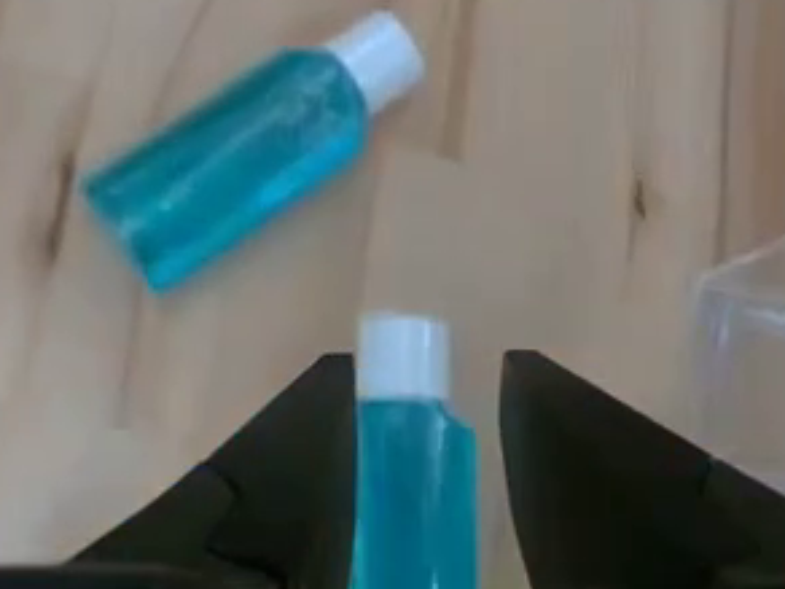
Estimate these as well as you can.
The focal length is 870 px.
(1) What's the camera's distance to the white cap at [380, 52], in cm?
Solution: roughly 22.3 cm
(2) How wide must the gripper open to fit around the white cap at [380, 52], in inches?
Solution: roughly 0.7 in
